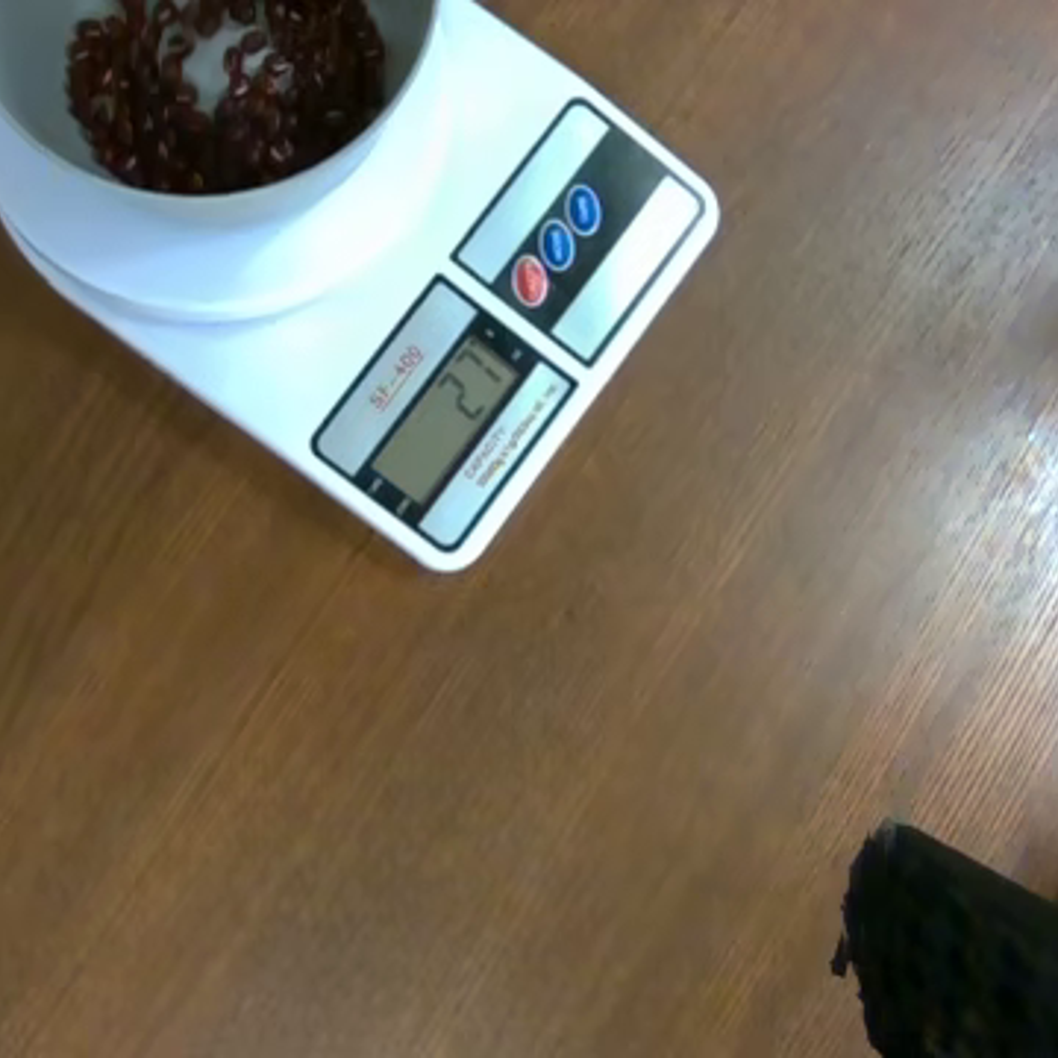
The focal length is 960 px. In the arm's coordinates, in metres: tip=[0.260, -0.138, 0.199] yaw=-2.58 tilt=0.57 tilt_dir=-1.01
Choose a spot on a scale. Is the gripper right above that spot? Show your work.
Scale: pixel (362, 295)
Spot straight below the gripper: (413, 712)
Error right in the picture ≈ -0.016 m
Error up in the picture ≈ 0.126 m
Picture right, in the arm's axes = (cos(yaw), sin(yaw)) = (cos(-2.58), sin(-2.58)) = (-0.846, -0.533)
Picture up, in the arm's axes = (-sin(yaw), cos(yaw)) = (0.533, -0.846)
Move = error right × picture right + error up × picture up = -0.016 × (-0.846, -0.533) + 0.126 × (0.533, -0.846) = (0.081, -0.098) m
Goal = tip + move = (0.260, -0.138) + (0.081, -0.098) = (0.341, -0.236) m
Distance to move = √(0.081² + (-0.098)²) = 0.127 m
Lined up (within 0.02 m)? 0.127 ≥ 0.02, so no
